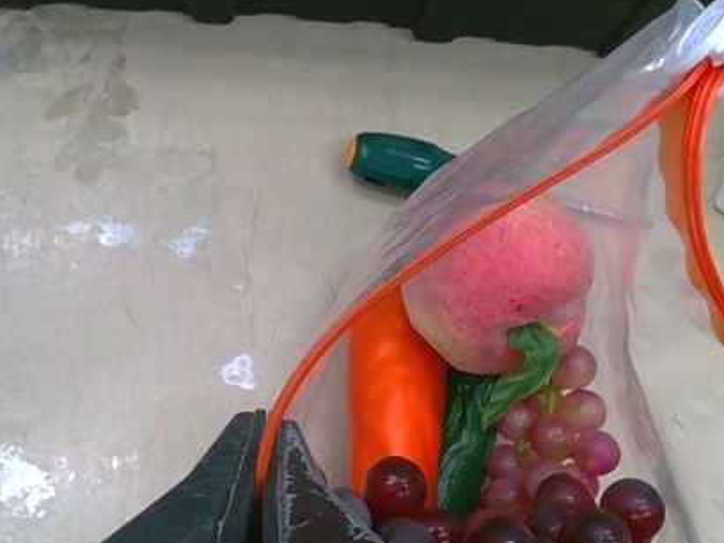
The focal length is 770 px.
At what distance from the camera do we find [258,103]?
0.400 meters

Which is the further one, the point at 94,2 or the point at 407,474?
the point at 94,2

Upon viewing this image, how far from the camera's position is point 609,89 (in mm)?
138

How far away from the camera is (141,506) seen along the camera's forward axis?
1.098 feet

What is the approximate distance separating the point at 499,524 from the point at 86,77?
0.298 m

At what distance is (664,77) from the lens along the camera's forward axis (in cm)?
12.9

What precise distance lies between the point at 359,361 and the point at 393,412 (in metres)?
0.028

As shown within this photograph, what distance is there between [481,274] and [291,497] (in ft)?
0.600

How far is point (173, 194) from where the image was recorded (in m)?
0.378

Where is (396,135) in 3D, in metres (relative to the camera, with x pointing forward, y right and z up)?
(0.377, 0.016, 0.066)

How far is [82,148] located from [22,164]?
30 mm

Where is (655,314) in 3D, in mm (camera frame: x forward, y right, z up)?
(397, 147, -22)

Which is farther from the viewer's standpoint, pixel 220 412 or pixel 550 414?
pixel 220 412

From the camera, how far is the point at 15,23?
39.1 cm

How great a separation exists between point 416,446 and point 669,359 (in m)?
0.163

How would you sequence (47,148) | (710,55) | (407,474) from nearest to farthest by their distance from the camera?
1. (710,55)
2. (407,474)
3. (47,148)

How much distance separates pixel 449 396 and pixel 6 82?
271 millimetres

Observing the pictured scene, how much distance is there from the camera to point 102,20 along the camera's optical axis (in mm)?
399

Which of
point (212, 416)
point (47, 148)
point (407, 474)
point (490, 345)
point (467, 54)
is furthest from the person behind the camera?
point (467, 54)

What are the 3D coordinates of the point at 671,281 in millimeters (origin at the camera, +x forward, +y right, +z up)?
(402, 157, -5)

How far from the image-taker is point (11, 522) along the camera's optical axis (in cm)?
32.4

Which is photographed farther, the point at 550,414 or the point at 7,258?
the point at 7,258

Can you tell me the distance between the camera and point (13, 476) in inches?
12.95
